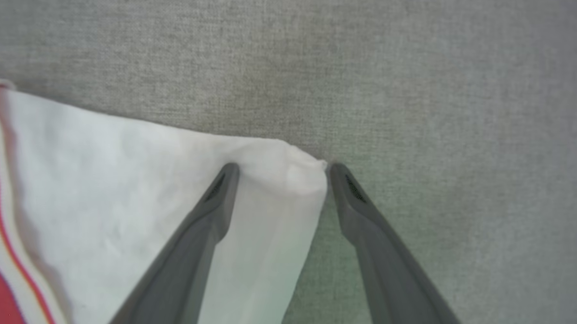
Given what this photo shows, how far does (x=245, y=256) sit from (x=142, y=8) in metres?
0.107

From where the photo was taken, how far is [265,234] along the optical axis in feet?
0.331

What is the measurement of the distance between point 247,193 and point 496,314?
159 mm

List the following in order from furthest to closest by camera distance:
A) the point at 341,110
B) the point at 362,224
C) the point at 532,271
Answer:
1. the point at 532,271
2. the point at 341,110
3. the point at 362,224

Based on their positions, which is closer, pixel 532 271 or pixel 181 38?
pixel 181 38

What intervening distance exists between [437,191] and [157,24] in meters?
0.141

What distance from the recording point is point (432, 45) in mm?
106

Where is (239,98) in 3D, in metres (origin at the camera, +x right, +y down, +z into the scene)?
(-0.020, -0.025, 0.093)

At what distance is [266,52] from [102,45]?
63mm

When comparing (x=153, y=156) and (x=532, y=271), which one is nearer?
(x=153, y=156)

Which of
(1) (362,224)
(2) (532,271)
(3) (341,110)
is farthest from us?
(2) (532,271)

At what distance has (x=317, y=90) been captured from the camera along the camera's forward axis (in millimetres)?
98

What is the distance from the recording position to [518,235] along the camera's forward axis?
0.127 meters

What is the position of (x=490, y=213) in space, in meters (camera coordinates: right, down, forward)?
(0.104, 0.027, 0.121)

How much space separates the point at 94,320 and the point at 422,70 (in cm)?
17.9

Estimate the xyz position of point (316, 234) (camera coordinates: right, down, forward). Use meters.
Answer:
(0.013, 0.032, 0.105)

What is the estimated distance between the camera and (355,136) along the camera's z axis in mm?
103

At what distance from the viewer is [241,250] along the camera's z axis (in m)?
0.100

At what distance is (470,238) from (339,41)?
11.7 centimetres

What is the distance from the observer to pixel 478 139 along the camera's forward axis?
115 millimetres

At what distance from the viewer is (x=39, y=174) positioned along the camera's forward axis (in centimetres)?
8.2

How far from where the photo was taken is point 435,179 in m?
0.113
